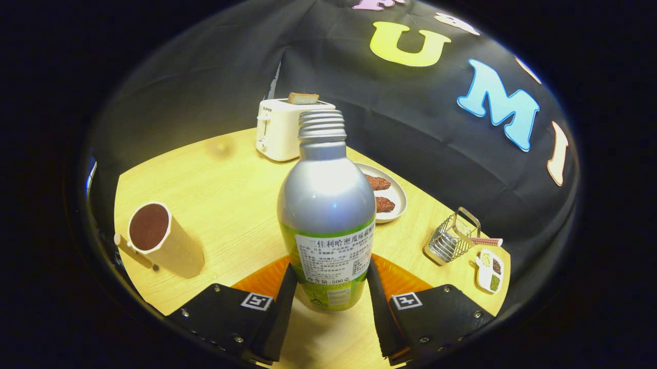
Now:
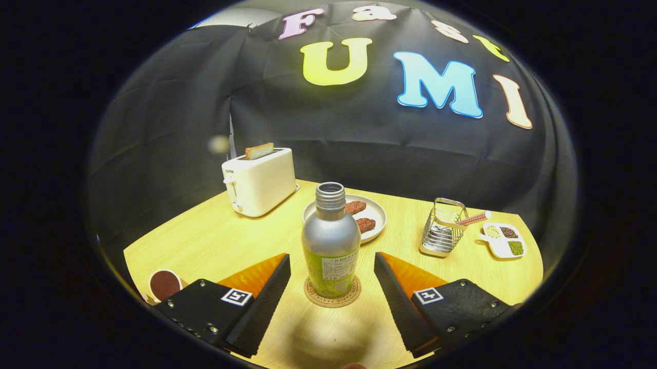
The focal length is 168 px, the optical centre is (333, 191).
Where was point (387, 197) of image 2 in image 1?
[410, 185]
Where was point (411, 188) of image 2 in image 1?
[434, 186]
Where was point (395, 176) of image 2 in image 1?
[425, 168]
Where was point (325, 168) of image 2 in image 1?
[361, 135]
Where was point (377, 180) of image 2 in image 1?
[406, 166]
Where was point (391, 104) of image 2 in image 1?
[449, 101]
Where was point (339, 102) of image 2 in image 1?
[400, 80]
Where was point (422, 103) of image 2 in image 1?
[479, 112]
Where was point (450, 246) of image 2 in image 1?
[451, 257]
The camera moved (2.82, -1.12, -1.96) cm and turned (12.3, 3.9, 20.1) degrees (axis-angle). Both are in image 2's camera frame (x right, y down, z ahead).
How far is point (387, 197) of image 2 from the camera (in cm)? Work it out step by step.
In image 1: (410, 185)
Lens distortion: small
With the camera's turn undone = (410, 185) rotated by (-12.3, -3.9, -20.1) degrees = (396, 197)
Parallax in x = 396 - 387 = 9 px, too small to triangulate
Depth ~ 49.6 cm
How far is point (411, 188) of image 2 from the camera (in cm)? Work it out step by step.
In image 1: (434, 186)
Lens distortion: too large to triangulate
Depth ~ 56.4 cm
